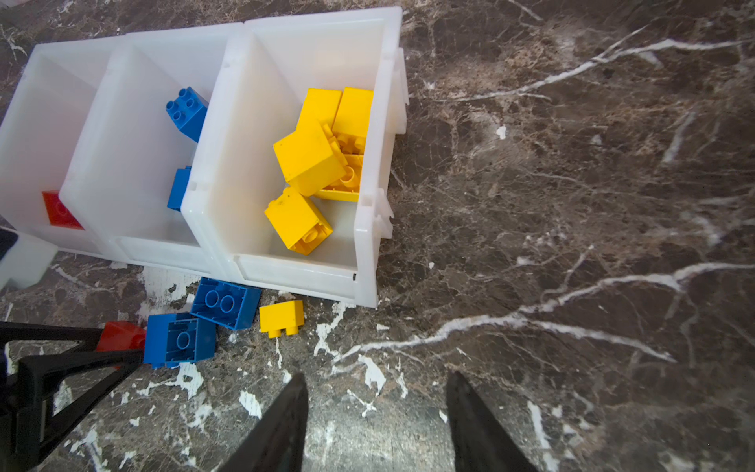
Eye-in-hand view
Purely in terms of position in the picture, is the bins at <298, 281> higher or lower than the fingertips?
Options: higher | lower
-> higher
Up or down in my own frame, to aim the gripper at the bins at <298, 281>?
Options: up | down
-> down
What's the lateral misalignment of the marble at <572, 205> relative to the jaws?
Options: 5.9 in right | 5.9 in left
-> 5.9 in right
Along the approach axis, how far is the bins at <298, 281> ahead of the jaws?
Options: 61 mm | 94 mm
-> 94 mm
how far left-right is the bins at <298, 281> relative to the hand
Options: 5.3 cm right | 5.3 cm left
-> 5.3 cm left
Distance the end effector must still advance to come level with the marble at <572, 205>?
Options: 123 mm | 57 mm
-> 123 mm
